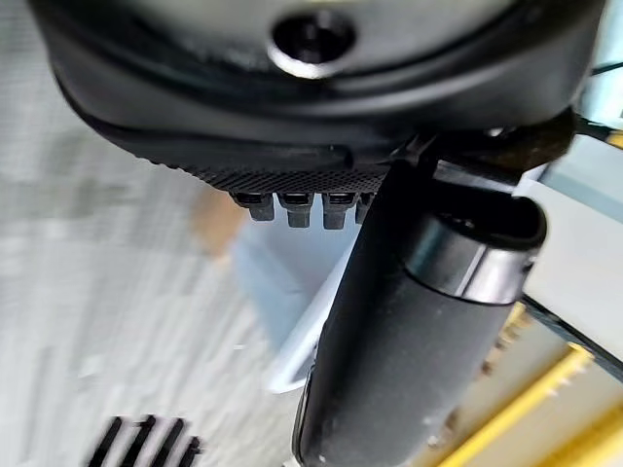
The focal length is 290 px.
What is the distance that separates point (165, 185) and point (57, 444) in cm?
93.2

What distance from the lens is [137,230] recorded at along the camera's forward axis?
0.664 meters

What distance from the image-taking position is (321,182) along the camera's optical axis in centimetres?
8.8

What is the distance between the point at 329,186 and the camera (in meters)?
0.095

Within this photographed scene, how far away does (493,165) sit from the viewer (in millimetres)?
52

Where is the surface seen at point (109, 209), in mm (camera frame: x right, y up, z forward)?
(-438, 72, 600)

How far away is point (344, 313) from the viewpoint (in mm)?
65

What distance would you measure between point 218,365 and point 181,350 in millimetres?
254

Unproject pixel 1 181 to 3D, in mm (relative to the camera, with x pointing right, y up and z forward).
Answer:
(-523, 103, 468)

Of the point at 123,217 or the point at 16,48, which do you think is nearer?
the point at 16,48

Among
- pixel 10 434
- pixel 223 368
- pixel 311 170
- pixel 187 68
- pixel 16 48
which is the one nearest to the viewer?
pixel 187 68

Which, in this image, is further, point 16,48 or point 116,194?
point 116,194

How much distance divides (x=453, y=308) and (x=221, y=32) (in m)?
0.058

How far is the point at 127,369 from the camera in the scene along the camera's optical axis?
35.53 inches

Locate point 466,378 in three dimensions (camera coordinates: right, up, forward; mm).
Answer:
(30, -29, 63)

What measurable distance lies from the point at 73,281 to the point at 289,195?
2.462 ft

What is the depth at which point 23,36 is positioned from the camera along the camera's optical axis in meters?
0.386

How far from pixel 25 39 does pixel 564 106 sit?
619mm

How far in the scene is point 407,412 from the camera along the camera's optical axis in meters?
0.067

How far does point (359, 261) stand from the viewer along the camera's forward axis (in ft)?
0.201

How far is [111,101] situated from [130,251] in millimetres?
760

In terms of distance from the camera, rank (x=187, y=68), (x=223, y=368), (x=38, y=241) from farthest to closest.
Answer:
(x=223, y=368)
(x=38, y=241)
(x=187, y=68)
